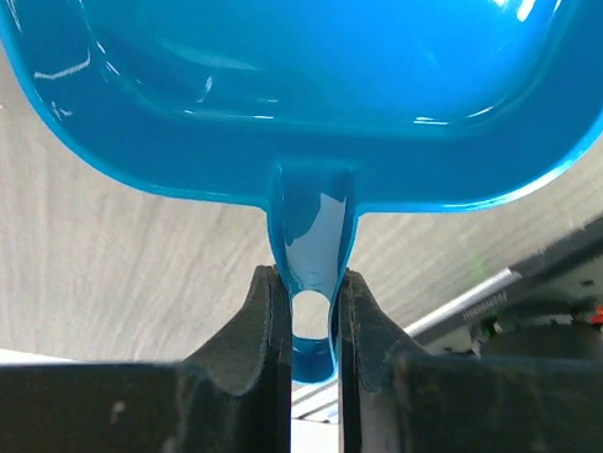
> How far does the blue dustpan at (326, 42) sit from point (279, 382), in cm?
7.2 cm.
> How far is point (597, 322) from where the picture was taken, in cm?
23.8 cm.
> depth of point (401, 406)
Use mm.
37 mm.
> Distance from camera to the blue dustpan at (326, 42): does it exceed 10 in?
No.
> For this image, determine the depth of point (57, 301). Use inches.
11.1 in.
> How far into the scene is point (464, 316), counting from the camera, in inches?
10.6 in.
